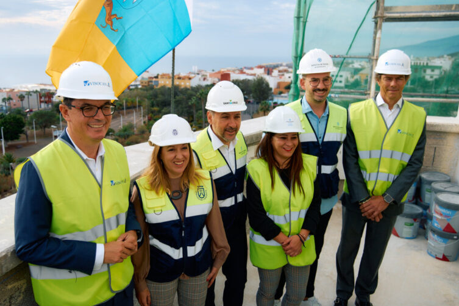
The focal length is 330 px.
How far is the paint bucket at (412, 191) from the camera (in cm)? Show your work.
Edges: (418, 177), (411, 202)
Actual size ≈ 36.5 cm
Size in the image = √((418 - 411)² + (202 - 177)²) = 26 px
Distance = focal length · actual size / size in the image = 330 · 36.5 / 26 = 463.3 cm
